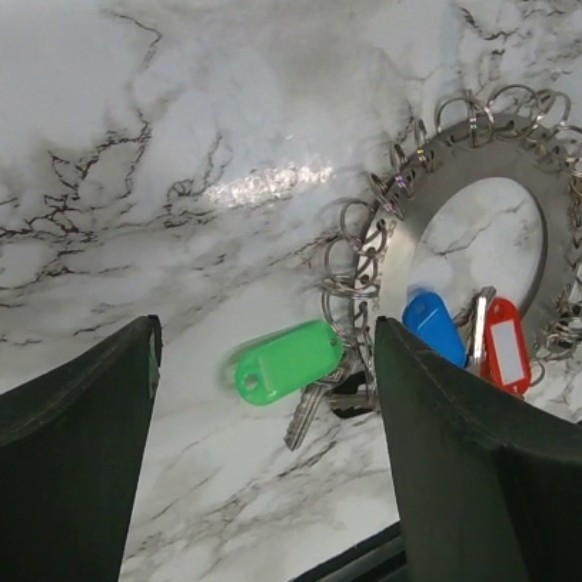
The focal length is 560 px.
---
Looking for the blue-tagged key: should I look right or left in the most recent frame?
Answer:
Right.
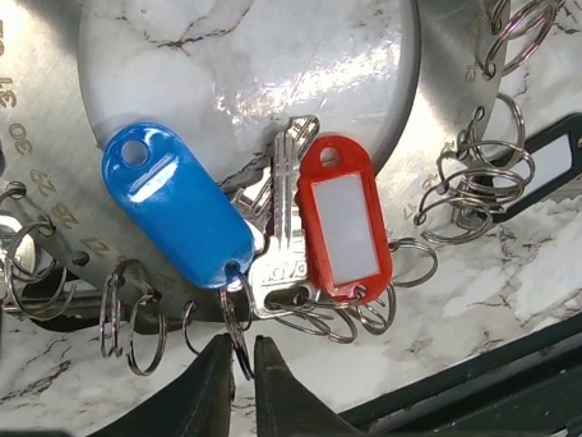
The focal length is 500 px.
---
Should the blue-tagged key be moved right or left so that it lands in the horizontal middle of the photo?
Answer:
Right.
